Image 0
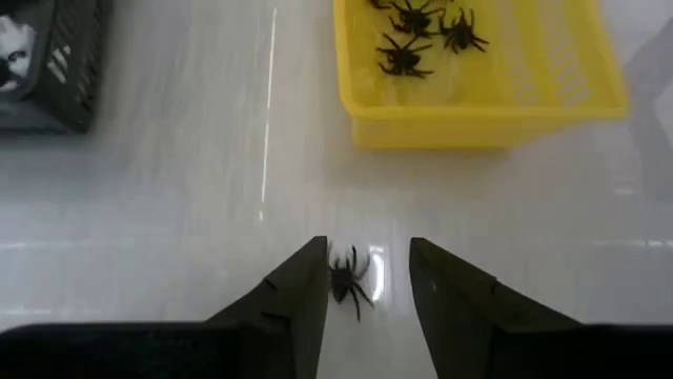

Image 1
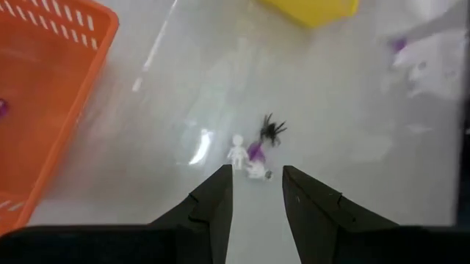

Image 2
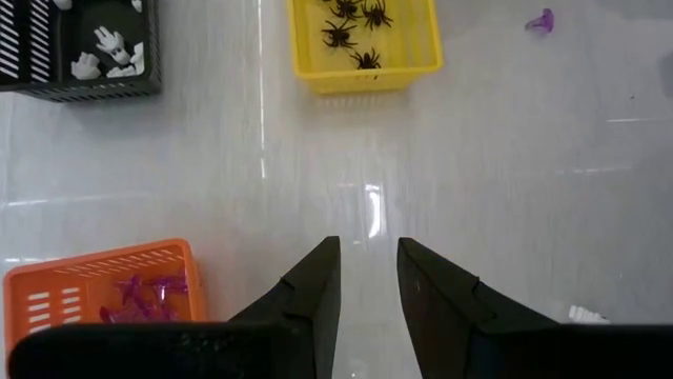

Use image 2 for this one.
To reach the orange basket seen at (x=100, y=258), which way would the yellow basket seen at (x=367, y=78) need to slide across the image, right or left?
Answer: left
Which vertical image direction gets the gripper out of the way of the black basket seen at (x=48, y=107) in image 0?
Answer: down
